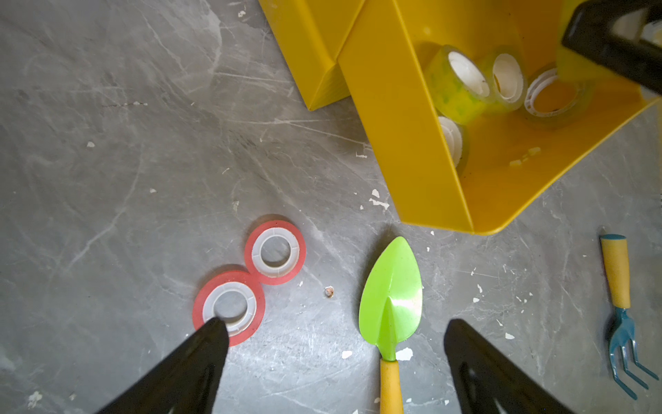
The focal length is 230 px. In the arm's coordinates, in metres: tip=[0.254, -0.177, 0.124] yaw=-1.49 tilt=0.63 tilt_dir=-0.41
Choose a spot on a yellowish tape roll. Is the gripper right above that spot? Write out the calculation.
Yellowish tape roll: at (502, 66)
Where the gripper would land: (290, 272)
Gap right in the picture ~ 0.152 m
Gap up in the picture ~ 0.155 m
Picture right, in the arm's axes = (cos(yaw), sin(yaw)) = (cos(-1.49), sin(-1.49)) = (0.081, -0.997)
Picture up, in the arm's axes = (-sin(yaw), cos(yaw)) = (0.997, 0.081)
Move = gap right * picture right + gap up * picture up = 0.152 * (0.081, -0.997) + 0.155 * (0.997, 0.081) = (0.167, -0.139) m
Goal = tip + move = (0.254, -0.177) + (0.167, -0.139) = (0.421, -0.316) m
Length of the move = sqrt(0.167**2 + (-0.139)**2) = 0.217 m
Lined up (within 0.02 m)? 0.217 >= 0.02, so no
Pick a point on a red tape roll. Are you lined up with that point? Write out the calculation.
Red tape roll: at (270, 275)
Where the gripper would land: (290, 272)
Gap right in the picture ~ -0.017 m
Gap up in the picture ~ -0.001 m
Picture right, in the arm's axes = (cos(yaw), sin(yaw)) = (cos(-1.49), sin(-1.49)) = (0.081, -0.997)
Picture up, in the arm's axes = (-sin(yaw), cos(yaw)) = (0.997, 0.081)
Move = gap right * picture right + gap up * picture up = -0.017 * (0.081, -0.997) + (-0.001) * (0.997, 0.081) = (-0.002, 0.017) m
Goal = tip + move = (0.254, -0.177) + (-0.002, 0.017) = (0.252, -0.160) m
Length of the move = sqrt((-0.002)**2 + 0.017**2) = 0.017 m
Lined up (within 0.02 m)? 0.017 < 0.02, so yes
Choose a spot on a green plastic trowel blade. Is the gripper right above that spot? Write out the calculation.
Green plastic trowel blade: at (391, 299)
Where the gripper would land: (290, 272)
Gap right in the picture ~ 0.106 m
Gap up in the picture ~ -0.034 m
Picture right, in the arm's axes = (cos(yaw), sin(yaw)) = (cos(-1.49), sin(-1.49)) = (0.081, -0.997)
Picture up, in the arm's axes = (-sin(yaw), cos(yaw)) = (0.997, 0.081)
Move = gap right * picture right + gap up * picture up = 0.106 * (0.081, -0.997) + (-0.034) * (0.997, 0.081) = (-0.025, -0.108) m
Goal = tip + move = (0.254, -0.177) + (-0.025, -0.108) = (0.229, -0.285) m
Length of the move = sqrt((-0.025)**2 + (-0.108)**2) = 0.111 m
Lined up (within 0.02 m)? 0.111 >= 0.02, so no
